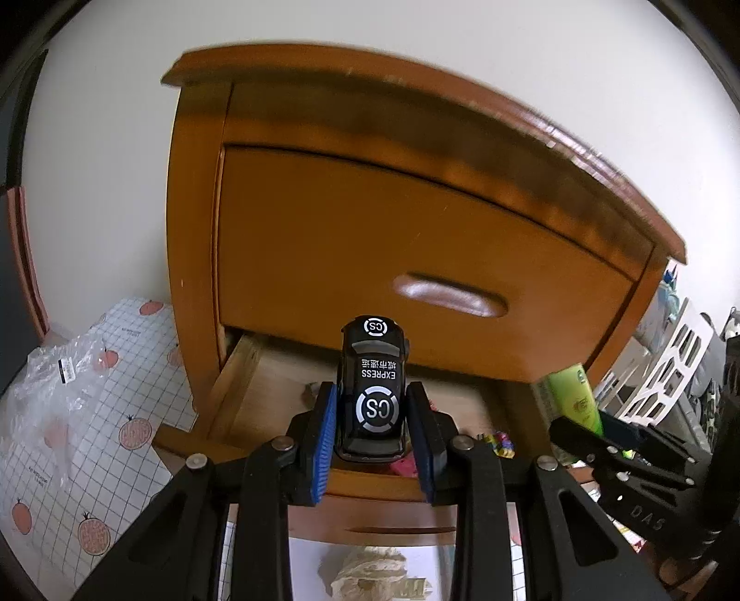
Next: the tissue pack seen at <574, 398> or the black toy car seen at <373, 393>, which is closer to the camera?
black toy car

Estimate depth: the spot at pixel <346, 340>. Measure in centimeters. Just the number.
13.0

Say how much deeper the spot at pixel <255, 245> sits than the spot at pixel <404, 180>. Measure in centimeters. Just the number.
2.5

I'm wondering how far the tissue pack seen at <574, 398> is from the black toy car seen at <373, 393>. Measure in centimeters. Just the number.
14.4

Farther one, the spot at pixel <227, 102> or the spot at pixel <318, 387>?
spot at pixel <318, 387>

Could you check if the spot at pixel <421, 360> is closer to the camera than 60cm? True or false?
True.

Estimate the distance that separates the spot at pixel <318, 387> and the spot at pixel <255, 245>. Measure in centimeters. Just the number.
19.2

Find the distance between the spot at pixel <225, 259> and the camera. Measure in centimeters. Just the number.
19.9

